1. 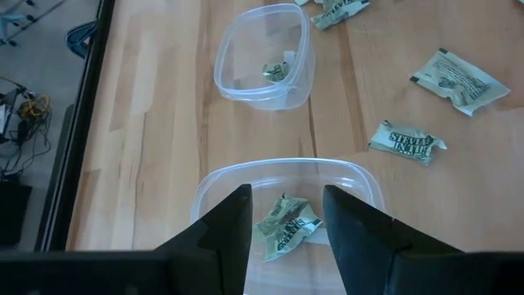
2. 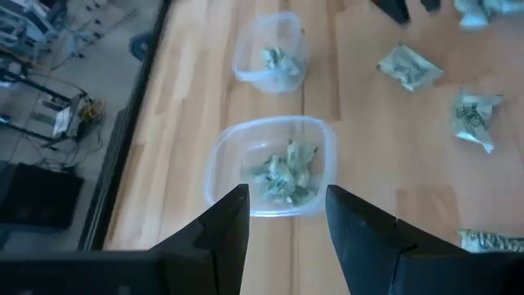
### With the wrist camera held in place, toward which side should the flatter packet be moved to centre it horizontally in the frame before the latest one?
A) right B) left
B)

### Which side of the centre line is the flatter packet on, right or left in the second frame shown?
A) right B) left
A)

